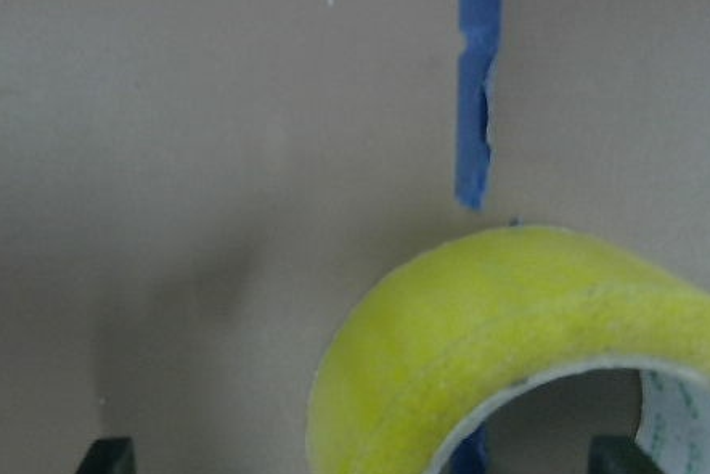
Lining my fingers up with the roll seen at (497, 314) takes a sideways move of 2.8 centimetres to the right.
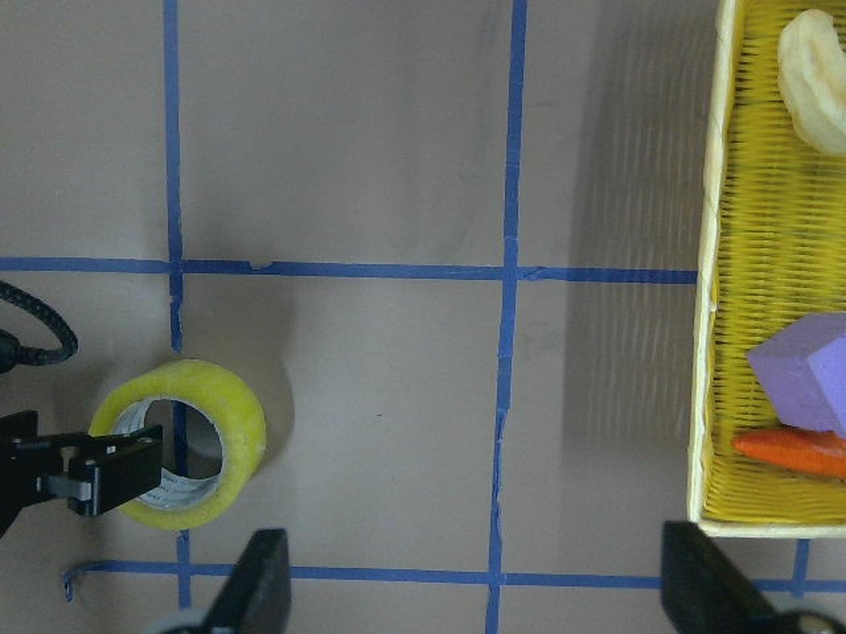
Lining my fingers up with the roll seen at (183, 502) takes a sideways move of 18.4 centimetres to the left.
